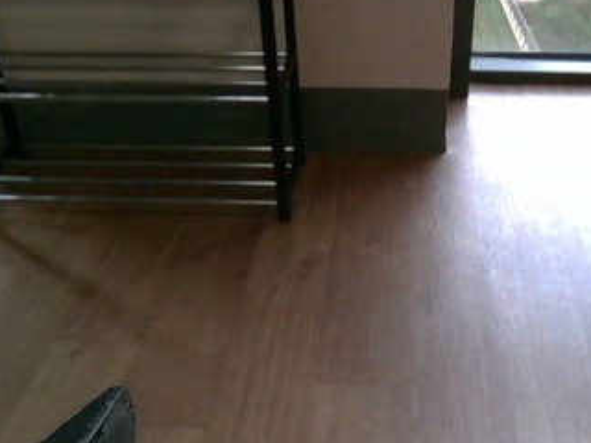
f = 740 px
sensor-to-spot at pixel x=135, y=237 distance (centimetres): 107
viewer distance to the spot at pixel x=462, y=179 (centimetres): 118
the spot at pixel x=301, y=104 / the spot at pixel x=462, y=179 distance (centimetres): 30
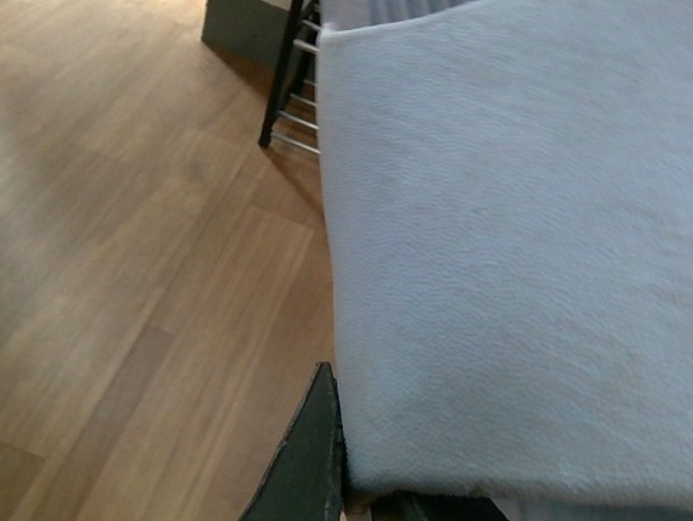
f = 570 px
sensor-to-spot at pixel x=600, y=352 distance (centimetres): 6
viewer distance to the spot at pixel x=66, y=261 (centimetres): 67
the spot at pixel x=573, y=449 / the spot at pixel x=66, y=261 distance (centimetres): 71
